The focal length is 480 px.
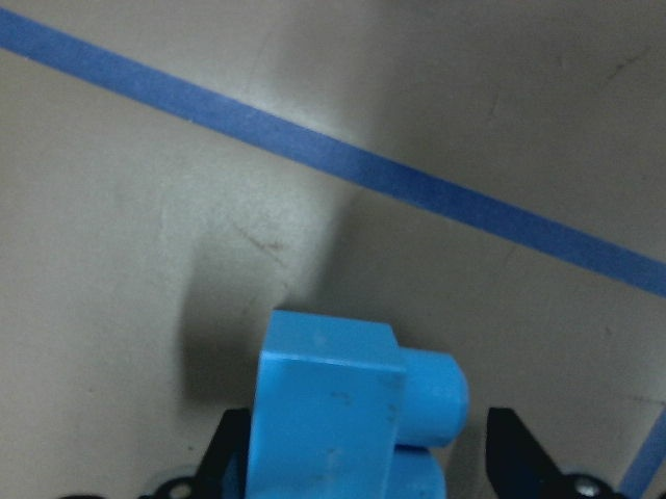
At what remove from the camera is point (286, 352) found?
12.1 centimetres

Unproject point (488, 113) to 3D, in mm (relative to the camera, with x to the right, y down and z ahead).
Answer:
(43, -39, 137)

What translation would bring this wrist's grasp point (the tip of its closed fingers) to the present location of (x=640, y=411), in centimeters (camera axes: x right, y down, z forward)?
(9.0, -0.4, 0.1)

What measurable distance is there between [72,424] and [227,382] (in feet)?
0.174

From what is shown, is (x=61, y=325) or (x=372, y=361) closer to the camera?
(x=372, y=361)

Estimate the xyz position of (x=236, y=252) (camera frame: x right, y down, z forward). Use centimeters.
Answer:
(-3.0, 0.0, 14.4)

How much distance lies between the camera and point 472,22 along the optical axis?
5.17 inches

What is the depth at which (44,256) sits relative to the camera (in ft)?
0.468

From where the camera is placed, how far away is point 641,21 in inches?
5.22

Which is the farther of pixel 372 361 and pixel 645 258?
pixel 645 258

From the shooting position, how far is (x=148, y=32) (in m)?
0.130

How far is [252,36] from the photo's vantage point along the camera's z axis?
131 millimetres

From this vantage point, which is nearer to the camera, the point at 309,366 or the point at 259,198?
the point at 309,366

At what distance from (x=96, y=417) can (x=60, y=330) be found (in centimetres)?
3.1

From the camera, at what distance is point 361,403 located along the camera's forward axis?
0.123 meters

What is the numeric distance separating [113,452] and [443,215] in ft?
0.432

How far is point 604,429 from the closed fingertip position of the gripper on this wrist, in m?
0.078

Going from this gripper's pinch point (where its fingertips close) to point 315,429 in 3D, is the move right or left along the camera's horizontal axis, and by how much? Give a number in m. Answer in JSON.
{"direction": "left", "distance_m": 0.018}

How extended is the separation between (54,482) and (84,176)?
0.105 metres

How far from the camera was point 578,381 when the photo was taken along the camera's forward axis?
0.158m

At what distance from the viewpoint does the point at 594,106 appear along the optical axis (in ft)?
0.451

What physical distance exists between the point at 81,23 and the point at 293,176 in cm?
6.9

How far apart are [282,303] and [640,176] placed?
4.47 inches

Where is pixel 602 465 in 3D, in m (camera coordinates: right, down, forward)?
(0.092, 0.074, 0.166)
